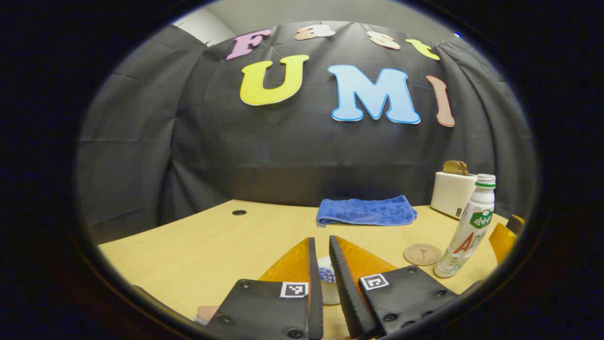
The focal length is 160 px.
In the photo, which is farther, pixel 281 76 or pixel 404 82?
pixel 281 76

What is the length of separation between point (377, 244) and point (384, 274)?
0.309 m

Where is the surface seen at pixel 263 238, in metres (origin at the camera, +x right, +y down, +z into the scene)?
(-0.107, 0.216, 0.378)

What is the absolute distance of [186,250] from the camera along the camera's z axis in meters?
0.247

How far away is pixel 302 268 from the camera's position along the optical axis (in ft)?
0.271

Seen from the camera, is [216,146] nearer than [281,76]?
No

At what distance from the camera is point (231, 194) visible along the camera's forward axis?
2.387 ft

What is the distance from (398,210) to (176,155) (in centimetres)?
113.5

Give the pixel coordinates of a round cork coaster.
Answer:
[422, 254]

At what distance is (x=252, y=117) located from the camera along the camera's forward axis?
2.133ft

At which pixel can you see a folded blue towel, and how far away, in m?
[365, 211], 0.489 m

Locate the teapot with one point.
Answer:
(327,279)

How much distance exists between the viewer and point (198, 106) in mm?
662

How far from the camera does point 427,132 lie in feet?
1.570

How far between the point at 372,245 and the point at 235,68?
1.124 metres

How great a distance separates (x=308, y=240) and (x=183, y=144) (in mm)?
914

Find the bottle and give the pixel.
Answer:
(468,232)

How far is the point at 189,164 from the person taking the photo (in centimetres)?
70.5

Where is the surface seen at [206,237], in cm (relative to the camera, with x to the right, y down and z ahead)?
(-27.7, 21.8, 34.2)

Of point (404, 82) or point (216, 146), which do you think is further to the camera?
point (216, 146)

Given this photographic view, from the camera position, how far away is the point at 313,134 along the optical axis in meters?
0.610
